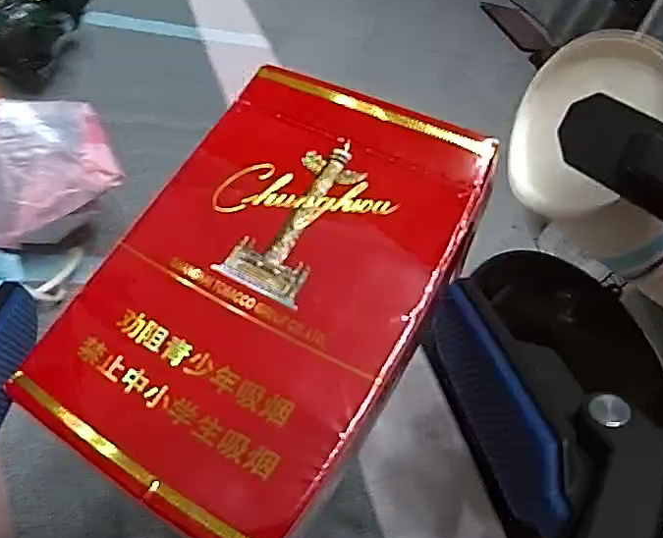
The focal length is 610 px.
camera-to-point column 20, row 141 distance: 0.220 m.
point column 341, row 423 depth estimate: 0.090 m.
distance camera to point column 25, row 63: 0.286 m.
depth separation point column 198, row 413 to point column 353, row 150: 0.024 m.
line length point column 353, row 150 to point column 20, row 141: 0.171 m.
